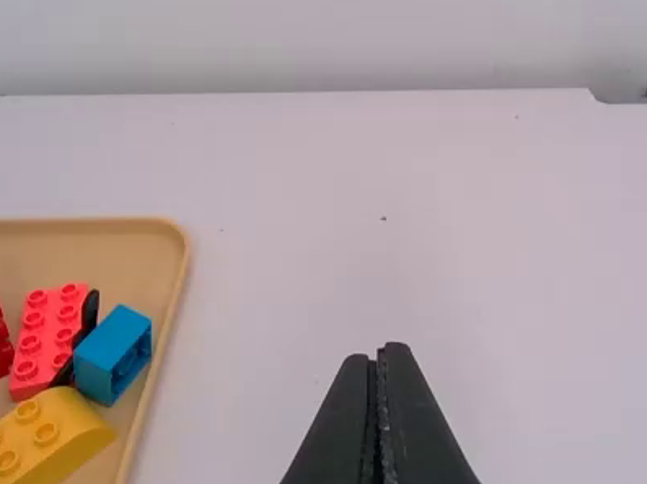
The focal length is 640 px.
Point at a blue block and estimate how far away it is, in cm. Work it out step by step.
Location: (111, 354)
Opposite edges: (80, 392), (143, 317)
Size in the image = √((143 - 80)² + (392 - 317)²) = 98 px
Real size ≈ 4.3 cm
Distance from the camera = focal length × real size / size in the image = 640 × 4.3 / 98 = 28.1 cm
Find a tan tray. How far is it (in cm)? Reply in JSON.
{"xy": [134, 259], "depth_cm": 37.3}
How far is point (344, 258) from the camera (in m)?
0.382
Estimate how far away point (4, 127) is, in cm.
50.1
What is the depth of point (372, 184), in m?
0.443
